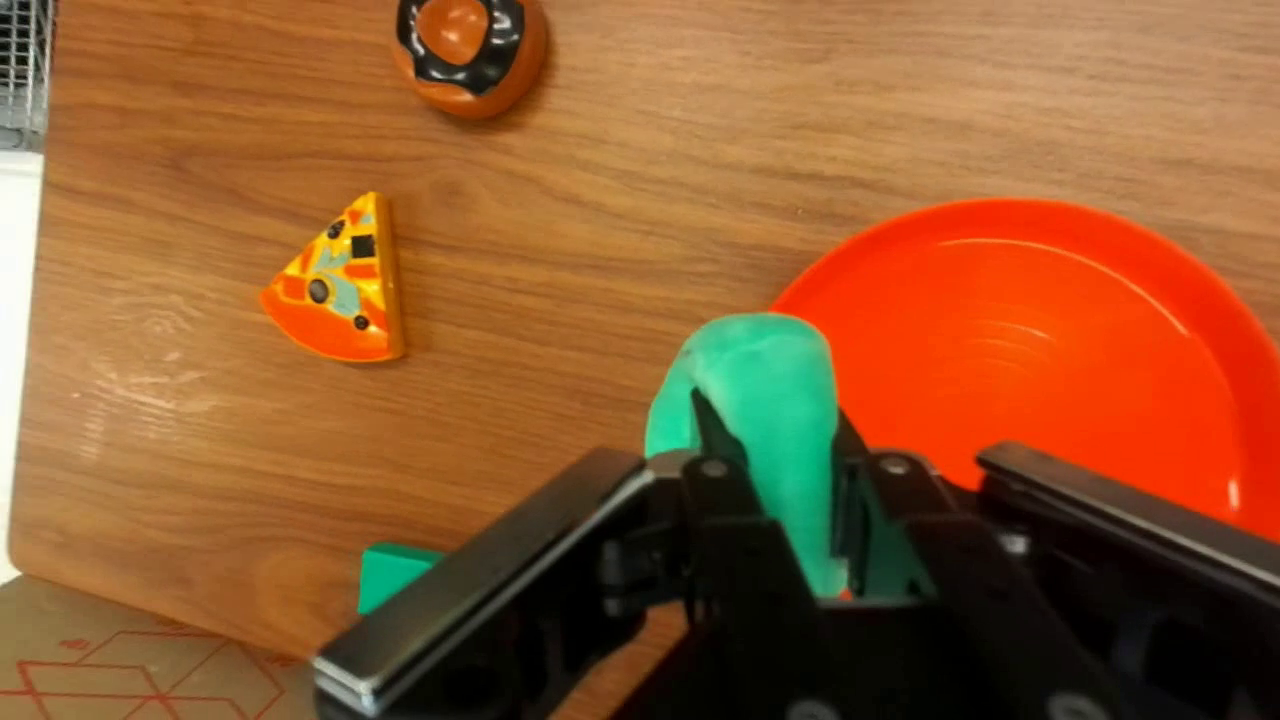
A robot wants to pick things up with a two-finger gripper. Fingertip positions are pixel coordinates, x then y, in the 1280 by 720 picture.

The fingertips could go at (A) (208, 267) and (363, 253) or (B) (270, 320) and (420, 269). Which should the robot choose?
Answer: B

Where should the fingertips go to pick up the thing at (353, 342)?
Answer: [[338, 378], [341, 187]]

